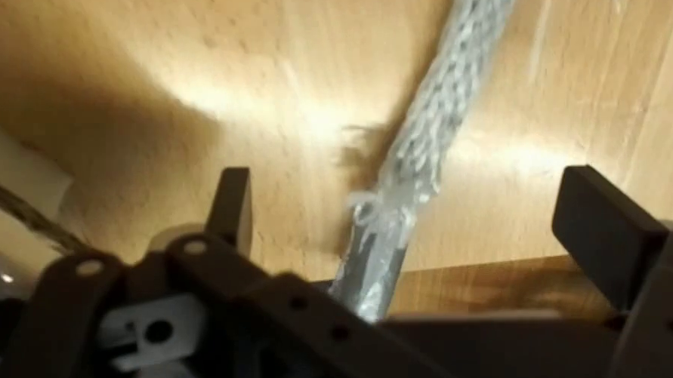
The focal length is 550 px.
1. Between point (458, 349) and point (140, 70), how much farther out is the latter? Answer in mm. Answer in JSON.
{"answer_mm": 97}
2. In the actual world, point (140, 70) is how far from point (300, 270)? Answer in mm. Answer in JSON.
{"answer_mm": 114}
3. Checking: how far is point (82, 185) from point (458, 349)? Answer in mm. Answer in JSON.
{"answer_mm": 175}
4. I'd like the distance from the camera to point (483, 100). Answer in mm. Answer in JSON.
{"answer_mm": 203}
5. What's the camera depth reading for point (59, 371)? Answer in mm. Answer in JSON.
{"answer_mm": 80}
